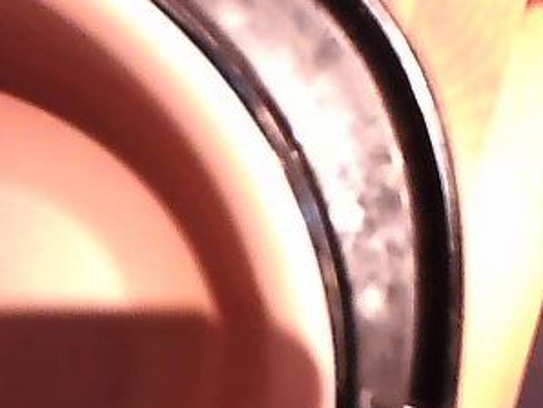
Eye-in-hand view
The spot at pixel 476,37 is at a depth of 32 cm.
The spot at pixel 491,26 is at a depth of 32 cm.
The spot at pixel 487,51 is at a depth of 32 cm.
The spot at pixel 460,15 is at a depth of 32 cm.
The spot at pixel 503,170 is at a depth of 32 cm.
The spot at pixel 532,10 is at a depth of 32 cm.
